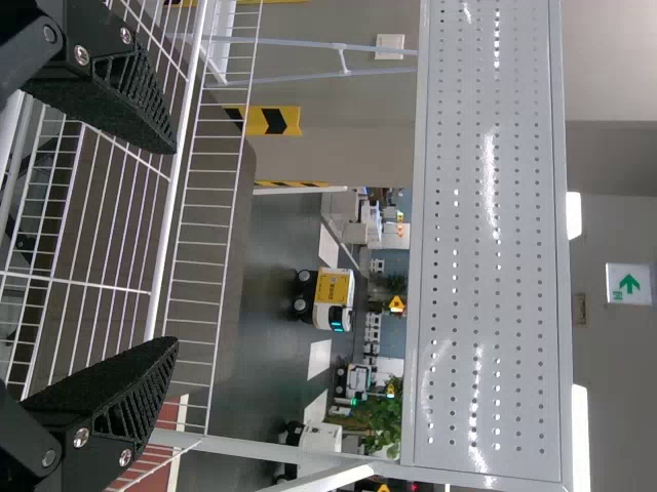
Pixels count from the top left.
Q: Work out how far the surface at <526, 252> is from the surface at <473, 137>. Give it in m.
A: 0.17
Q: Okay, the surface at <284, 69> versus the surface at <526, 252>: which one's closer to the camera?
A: surface at <526, 252>
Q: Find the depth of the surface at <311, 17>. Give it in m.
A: 1.80
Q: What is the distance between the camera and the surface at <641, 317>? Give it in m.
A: 2.17
